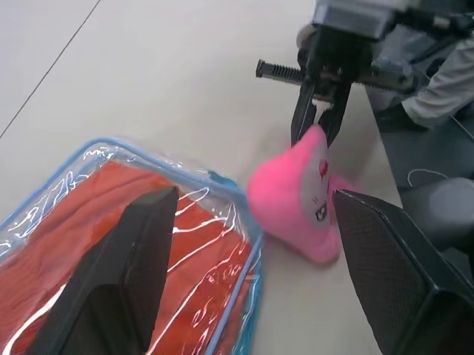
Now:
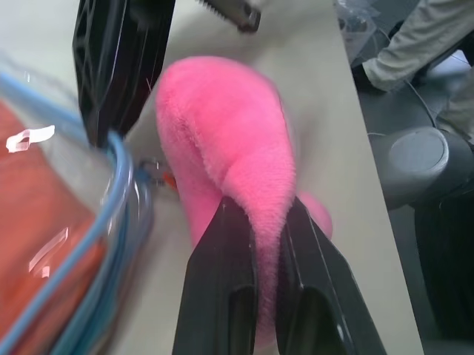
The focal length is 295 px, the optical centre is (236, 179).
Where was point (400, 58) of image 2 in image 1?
[441, 96]
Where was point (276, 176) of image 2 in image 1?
moved
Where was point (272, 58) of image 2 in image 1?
hidden
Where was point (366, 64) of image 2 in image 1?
[406, 103]
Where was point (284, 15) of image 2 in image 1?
hidden
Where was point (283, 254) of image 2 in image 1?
on the gripper
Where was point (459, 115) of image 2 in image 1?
out of view
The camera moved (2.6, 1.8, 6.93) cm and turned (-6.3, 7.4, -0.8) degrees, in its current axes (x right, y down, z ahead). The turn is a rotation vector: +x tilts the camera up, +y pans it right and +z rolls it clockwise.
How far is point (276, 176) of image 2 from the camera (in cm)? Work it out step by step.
Same point in image 1: it moved, so can't triangulate
Depth ≈ 7.1 cm
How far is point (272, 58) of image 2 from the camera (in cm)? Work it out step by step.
Same point in image 1: hidden, so can't triangulate
Depth ≈ 24.6 cm
